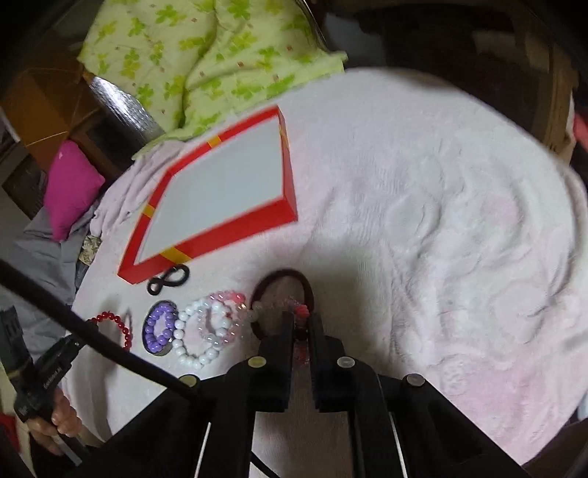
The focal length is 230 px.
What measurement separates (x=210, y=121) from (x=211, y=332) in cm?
65.9

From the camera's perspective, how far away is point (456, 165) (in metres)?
0.163

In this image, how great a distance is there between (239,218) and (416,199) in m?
0.152

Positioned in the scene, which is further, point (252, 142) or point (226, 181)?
point (252, 142)

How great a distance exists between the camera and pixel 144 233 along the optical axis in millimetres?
313

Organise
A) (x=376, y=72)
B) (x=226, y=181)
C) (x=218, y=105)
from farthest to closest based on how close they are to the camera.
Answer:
(x=218, y=105) > (x=376, y=72) > (x=226, y=181)

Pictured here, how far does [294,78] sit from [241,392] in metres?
0.656

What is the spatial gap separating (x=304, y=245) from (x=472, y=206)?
0.146 metres

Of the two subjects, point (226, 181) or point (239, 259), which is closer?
point (239, 259)

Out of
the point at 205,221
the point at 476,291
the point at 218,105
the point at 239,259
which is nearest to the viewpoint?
the point at 476,291

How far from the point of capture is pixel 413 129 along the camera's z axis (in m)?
0.210

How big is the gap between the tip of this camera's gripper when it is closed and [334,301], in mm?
32

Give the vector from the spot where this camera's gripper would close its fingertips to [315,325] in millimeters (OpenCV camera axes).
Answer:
(7, -6, -28)

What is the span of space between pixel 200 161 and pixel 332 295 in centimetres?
38.1

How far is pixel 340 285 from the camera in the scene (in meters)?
0.153

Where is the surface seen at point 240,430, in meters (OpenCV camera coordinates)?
(-0.015, 0.044, 0.044)

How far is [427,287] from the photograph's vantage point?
0.126 metres

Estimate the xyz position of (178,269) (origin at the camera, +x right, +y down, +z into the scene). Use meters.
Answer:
(-0.138, 0.012, 0.233)

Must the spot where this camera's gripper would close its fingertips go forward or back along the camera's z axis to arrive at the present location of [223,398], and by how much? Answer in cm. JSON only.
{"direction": "back", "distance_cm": 7.4}

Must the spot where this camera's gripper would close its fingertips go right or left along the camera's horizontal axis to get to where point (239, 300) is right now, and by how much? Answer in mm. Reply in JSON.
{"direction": "left", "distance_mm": 47}

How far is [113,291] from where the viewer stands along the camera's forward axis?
31.1 centimetres

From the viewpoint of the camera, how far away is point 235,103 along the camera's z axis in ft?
1.843

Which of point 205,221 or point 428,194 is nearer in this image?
point 428,194

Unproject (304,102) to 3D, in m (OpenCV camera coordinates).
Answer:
(0.012, -0.310, 0.370)

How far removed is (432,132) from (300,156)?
16.4 centimetres

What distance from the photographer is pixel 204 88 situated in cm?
59.6

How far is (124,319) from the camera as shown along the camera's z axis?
9.78 inches
